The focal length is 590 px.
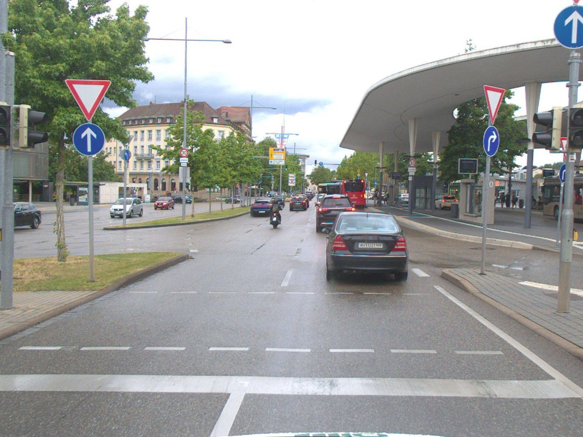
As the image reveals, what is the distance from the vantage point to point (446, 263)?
14.9 metres

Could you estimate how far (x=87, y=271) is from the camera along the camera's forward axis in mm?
12454

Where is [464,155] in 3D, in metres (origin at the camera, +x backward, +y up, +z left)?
(-40.02, 4.14, -11.88)

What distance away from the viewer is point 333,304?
9.11 metres

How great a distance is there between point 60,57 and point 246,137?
55143mm

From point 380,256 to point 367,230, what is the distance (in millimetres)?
525

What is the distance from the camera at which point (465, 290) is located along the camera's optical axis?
10409 millimetres

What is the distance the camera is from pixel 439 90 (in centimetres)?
3357

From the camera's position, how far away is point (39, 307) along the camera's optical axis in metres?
8.69

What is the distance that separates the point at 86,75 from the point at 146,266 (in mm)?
4255

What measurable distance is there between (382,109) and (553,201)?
13739 millimetres

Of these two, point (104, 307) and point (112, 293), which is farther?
point (112, 293)

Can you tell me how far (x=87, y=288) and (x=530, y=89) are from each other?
25643 millimetres

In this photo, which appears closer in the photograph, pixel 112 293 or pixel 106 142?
pixel 112 293

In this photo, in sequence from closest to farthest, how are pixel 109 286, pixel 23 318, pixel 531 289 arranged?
pixel 23 318
pixel 531 289
pixel 109 286

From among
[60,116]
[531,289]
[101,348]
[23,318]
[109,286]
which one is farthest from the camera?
[60,116]

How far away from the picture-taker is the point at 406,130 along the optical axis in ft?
181

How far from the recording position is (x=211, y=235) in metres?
26.6

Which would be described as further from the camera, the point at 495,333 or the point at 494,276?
the point at 494,276

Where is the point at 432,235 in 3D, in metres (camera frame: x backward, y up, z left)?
(-24.80, -0.67, -6.00)

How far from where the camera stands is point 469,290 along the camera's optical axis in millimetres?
10478

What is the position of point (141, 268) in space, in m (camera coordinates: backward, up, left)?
(-12.92, -1.04, 3.27)

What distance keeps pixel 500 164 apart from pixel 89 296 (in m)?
36.2
